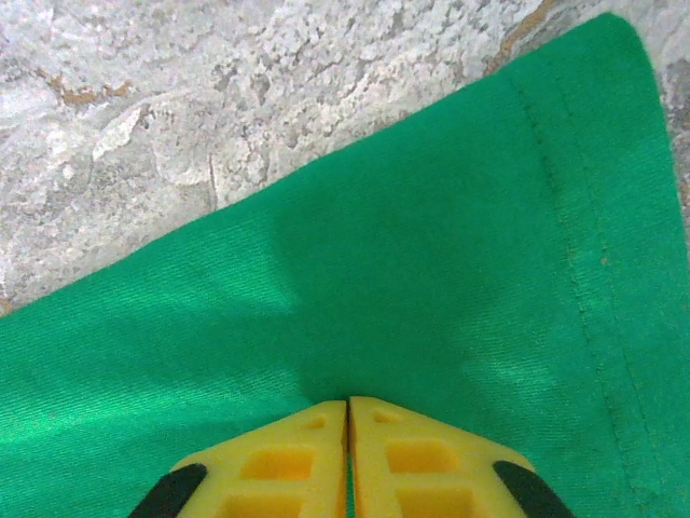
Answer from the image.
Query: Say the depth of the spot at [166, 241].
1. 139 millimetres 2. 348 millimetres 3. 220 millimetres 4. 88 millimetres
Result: 4.
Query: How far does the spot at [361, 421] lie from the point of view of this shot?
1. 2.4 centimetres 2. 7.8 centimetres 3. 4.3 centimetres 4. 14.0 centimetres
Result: 2.
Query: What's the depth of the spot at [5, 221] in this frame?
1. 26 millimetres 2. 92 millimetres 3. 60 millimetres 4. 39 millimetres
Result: 2.
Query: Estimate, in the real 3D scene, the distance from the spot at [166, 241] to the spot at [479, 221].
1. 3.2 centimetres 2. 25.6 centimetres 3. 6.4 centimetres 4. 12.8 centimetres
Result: 3.
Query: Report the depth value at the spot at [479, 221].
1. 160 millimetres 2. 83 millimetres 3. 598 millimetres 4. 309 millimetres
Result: 2.
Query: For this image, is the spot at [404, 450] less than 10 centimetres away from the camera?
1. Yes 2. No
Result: 1.
